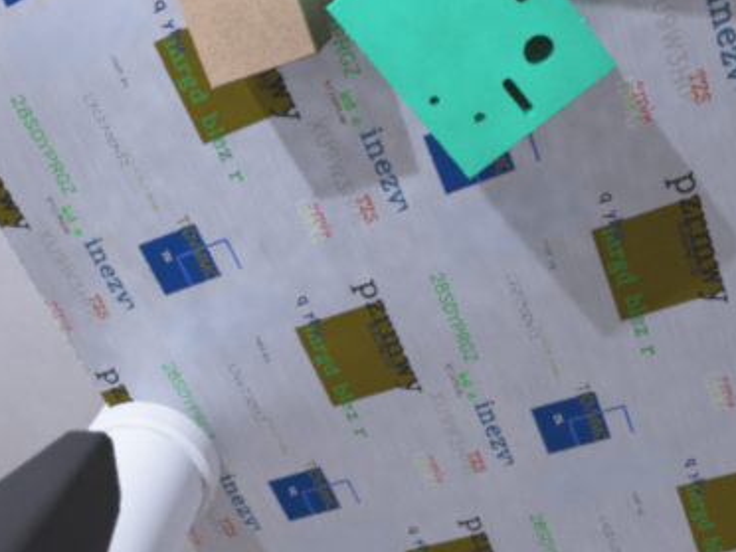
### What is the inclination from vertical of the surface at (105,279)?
about 90°

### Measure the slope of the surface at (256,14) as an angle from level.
about 0°

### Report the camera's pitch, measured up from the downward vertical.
about 25°

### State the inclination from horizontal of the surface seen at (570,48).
about 0°

